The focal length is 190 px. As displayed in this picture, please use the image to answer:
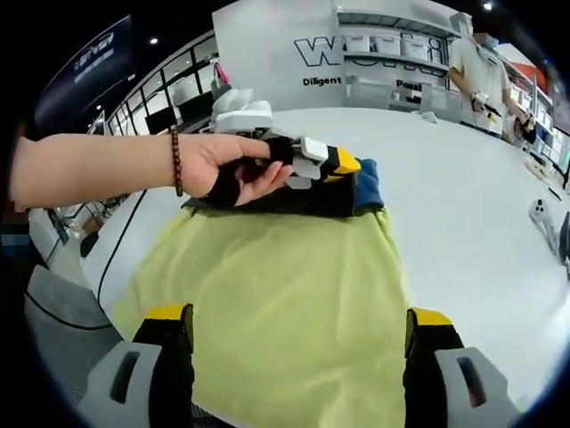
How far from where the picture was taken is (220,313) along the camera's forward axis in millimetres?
162

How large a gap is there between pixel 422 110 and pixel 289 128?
1.737 metres

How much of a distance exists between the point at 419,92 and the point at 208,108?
10.948ft

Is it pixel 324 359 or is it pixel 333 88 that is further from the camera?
pixel 333 88

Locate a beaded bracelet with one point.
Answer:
(177, 160)

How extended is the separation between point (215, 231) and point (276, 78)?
274.8 cm

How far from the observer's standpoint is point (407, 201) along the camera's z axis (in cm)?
24.4

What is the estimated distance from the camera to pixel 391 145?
15.90 inches

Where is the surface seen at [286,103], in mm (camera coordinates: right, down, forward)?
(-135, -1730, 2337)

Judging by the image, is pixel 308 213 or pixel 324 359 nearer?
pixel 324 359

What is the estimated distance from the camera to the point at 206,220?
275 mm

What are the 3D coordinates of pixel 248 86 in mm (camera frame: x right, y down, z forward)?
(-675, -1970, 2140)

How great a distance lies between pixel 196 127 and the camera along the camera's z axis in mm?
1969

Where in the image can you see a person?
[481,76]

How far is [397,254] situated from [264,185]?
0.520 feet

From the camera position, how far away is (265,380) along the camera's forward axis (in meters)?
0.112

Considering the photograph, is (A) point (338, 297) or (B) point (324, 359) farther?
(A) point (338, 297)

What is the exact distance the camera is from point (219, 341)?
139mm

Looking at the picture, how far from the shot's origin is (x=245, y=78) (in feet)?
6.680
